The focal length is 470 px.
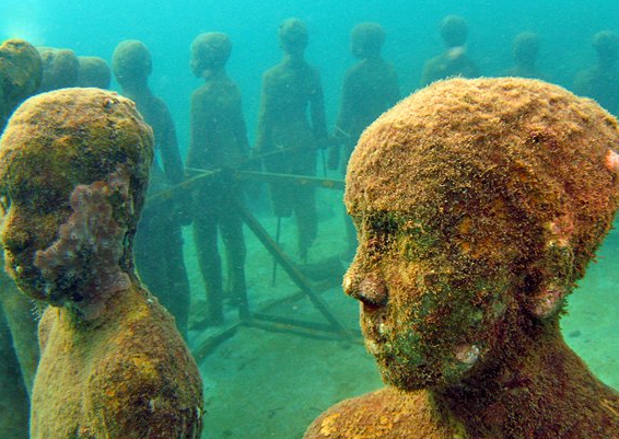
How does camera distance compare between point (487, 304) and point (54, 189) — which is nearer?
point (487, 304)

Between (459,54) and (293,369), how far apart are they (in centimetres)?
755

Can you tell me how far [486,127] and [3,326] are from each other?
9.84 ft

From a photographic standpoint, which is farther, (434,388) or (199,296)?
(199,296)

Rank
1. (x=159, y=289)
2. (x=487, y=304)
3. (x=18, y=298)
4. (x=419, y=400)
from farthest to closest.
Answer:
(x=159, y=289), (x=18, y=298), (x=419, y=400), (x=487, y=304)

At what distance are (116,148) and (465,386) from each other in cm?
153

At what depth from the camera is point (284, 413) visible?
5.03 metres

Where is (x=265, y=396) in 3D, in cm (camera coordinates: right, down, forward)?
(-51, 207, 539)

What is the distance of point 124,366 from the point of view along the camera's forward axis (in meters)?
1.61

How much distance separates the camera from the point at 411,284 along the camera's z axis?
1.03m

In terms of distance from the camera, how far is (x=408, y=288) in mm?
1037

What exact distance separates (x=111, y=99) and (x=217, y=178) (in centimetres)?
508

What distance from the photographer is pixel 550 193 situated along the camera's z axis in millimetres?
1018

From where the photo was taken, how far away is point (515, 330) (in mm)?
1092

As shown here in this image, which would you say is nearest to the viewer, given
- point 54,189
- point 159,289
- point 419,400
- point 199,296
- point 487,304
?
point 487,304

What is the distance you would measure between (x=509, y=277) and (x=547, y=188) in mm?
213

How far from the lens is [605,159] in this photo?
108 centimetres

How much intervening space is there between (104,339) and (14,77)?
2052 mm

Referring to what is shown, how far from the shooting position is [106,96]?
77.8 inches

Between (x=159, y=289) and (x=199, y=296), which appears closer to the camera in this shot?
(x=159, y=289)

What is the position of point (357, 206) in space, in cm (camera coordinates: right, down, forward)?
(12, -3, 121)

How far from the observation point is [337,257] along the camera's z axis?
9945 millimetres

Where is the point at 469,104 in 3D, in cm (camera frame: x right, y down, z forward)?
(37, -27, 108)
